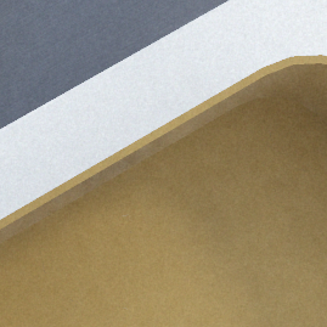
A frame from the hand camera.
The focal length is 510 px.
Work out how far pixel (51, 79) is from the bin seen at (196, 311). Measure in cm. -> The bin seen at (196, 311) lies at a distance from pixel (51, 79) of about 101.9 cm.
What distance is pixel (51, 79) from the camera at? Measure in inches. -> Measured from the camera, pixel (51, 79) is 46.9 in away.
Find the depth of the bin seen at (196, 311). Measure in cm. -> Measured from the camera, the bin seen at (196, 311) is 24.8 cm away.
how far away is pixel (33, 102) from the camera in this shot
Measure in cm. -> The camera sees pixel (33, 102) at a depth of 118.8 cm.
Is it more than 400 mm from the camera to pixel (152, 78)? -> no
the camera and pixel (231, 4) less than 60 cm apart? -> yes
